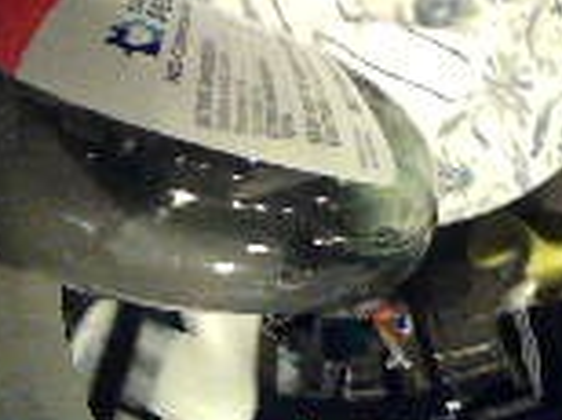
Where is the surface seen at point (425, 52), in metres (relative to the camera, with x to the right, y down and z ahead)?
(0.150, -0.159, 0.228)

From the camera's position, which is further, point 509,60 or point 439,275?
point 439,275

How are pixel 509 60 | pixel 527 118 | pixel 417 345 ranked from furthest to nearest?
1. pixel 417 345
2. pixel 527 118
3. pixel 509 60

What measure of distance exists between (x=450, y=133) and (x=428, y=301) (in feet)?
5.868

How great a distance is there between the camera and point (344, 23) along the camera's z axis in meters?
0.219

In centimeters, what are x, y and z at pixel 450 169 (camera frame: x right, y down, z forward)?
(22.6, -4.1, 32.8)

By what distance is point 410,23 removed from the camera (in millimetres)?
226

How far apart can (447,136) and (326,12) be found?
22.2 cm

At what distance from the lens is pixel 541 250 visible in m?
0.864

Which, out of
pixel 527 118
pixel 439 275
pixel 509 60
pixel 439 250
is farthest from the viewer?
pixel 439 275

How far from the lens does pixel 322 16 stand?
20.4 centimetres

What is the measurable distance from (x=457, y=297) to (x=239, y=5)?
212.6 centimetres

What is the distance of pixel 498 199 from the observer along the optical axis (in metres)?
0.346

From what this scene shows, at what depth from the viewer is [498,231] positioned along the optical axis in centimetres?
128.0

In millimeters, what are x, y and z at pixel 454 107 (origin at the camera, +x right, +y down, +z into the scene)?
(204, -110, 266)

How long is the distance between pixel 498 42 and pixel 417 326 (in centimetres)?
127.5

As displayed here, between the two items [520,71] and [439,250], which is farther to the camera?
[439,250]

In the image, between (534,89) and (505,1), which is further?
(534,89)

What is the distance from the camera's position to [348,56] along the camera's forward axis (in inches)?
9.43

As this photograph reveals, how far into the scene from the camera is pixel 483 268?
153.6cm

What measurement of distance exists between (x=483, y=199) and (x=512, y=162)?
71 mm

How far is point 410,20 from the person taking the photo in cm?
22.4

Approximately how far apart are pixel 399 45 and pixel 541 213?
5.722ft
